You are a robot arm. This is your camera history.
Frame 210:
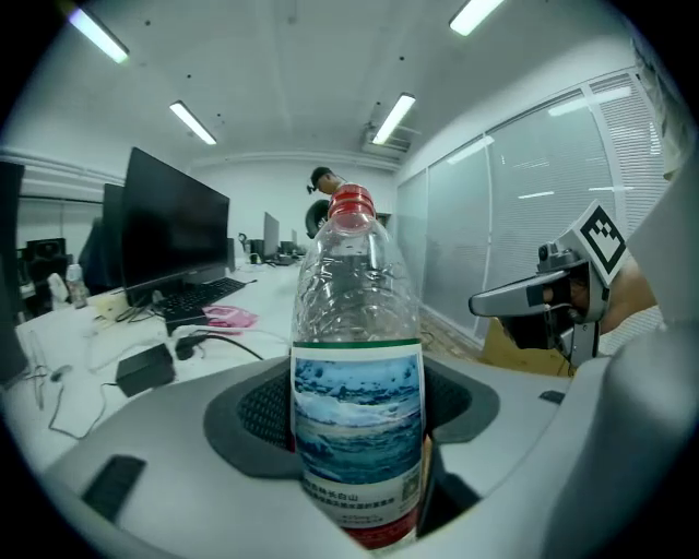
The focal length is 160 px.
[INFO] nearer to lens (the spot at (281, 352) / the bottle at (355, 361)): the bottle at (355, 361)
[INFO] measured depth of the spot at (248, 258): 1412 mm
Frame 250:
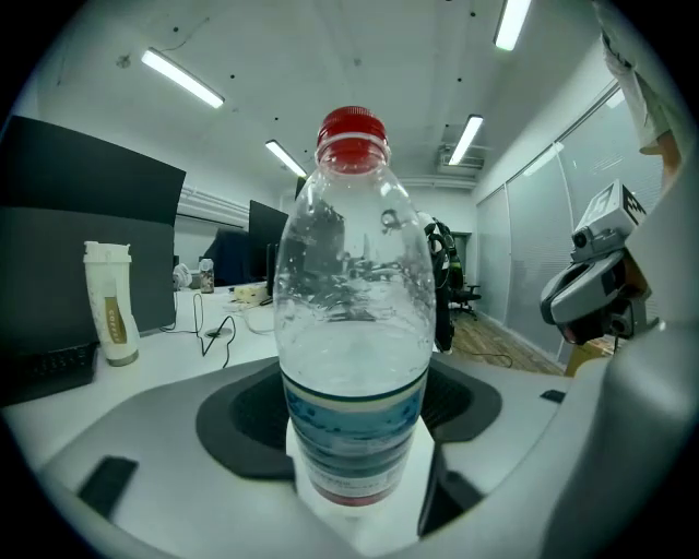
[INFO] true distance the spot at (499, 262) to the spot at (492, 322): 1025 mm
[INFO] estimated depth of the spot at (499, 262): 2208 mm
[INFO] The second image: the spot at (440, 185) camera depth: 3090 mm
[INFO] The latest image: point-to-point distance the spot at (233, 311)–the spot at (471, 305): 4109 mm
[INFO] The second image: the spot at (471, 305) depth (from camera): 3178 mm
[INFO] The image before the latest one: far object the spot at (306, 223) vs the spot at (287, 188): the spot at (287, 188)
